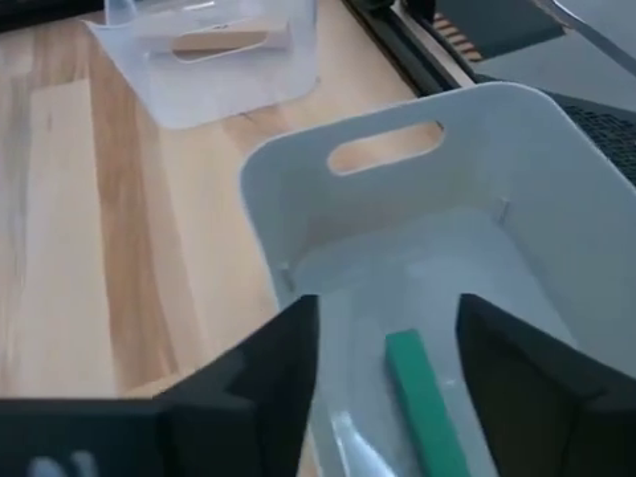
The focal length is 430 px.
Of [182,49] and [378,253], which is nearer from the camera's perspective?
[378,253]

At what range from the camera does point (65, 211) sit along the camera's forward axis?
0.28m

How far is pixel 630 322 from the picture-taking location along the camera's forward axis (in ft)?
0.52

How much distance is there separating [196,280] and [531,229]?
181 millimetres

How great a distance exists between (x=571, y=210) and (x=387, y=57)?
21.3cm

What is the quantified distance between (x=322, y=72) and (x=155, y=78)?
4.89 inches

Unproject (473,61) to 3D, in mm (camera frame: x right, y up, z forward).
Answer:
(124, 141, 328)

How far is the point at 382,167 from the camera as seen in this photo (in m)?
0.20

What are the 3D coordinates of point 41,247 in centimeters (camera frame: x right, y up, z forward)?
(-16.5, -0.5, 26.4)

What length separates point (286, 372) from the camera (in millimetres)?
72

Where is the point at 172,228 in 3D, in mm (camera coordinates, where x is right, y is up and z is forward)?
(-87, 6, 263)

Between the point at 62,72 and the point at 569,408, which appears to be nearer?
the point at 569,408

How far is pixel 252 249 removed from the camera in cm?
24.8

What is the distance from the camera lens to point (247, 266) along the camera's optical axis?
242 millimetres

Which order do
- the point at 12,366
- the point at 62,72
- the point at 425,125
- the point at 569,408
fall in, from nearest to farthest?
the point at 569,408 → the point at 12,366 → the point at 425,125 → the point at 62,72

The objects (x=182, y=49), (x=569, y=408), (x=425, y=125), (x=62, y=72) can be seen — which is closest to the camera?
(x=569, y=408)

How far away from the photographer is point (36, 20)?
1.351 feet

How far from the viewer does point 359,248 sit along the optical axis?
236 millimetres

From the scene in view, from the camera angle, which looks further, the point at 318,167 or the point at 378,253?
the point at 378,253

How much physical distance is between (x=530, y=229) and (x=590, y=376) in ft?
0.55

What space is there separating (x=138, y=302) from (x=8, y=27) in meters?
0.34

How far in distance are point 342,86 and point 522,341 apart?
28.4 centimetres

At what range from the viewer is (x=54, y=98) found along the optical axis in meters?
0.35
